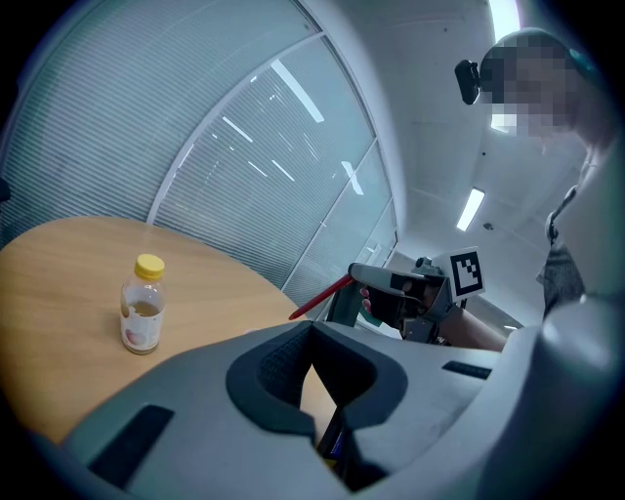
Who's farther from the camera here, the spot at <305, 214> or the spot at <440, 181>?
spot at <440, 181>
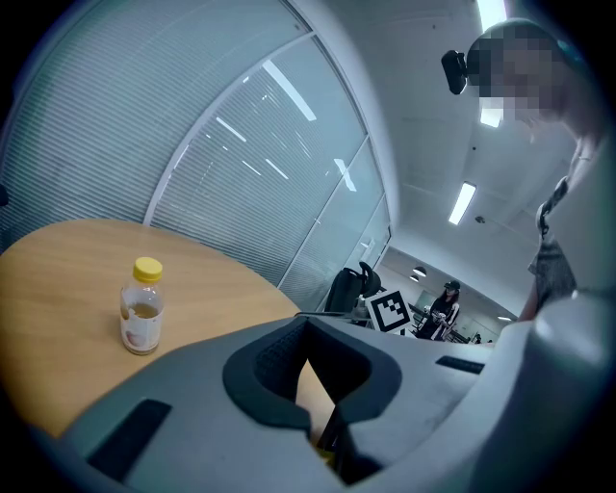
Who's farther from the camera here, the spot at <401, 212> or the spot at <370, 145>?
spot at <401, 212>
